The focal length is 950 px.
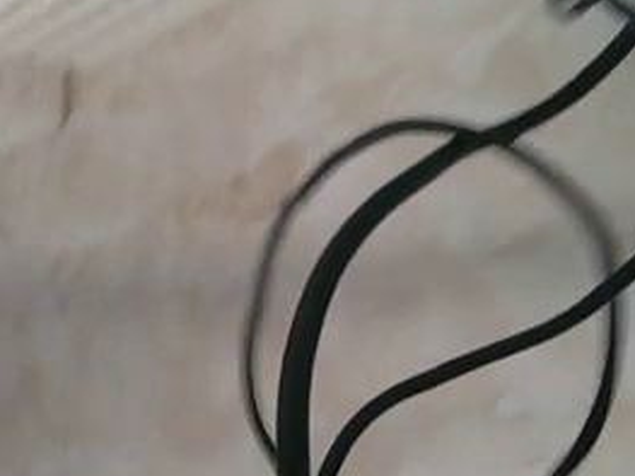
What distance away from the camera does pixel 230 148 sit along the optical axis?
0.370m

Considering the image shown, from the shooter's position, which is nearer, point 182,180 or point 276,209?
point 276,209

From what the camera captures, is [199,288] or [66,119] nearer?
[199,288]

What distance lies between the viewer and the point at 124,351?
401mm

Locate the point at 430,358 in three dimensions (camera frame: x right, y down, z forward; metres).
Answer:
(0.034, 0.036, 0.290)

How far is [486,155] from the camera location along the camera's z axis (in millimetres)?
286

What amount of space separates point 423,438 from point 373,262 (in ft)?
0.194

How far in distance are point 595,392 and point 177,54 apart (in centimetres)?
23.4

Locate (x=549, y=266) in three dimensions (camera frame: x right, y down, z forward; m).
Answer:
(0.064, 0.008, 0.266)

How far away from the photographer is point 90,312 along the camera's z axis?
1.388ft

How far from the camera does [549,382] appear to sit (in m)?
0.261

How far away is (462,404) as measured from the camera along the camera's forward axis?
27.9cm

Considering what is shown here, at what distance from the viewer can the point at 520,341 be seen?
26.9cm

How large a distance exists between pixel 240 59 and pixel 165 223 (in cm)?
7.5

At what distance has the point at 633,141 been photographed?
25.3cm

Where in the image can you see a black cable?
[339, 254]

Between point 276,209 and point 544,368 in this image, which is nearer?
point 544,368

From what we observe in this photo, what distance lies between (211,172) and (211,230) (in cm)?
2.4
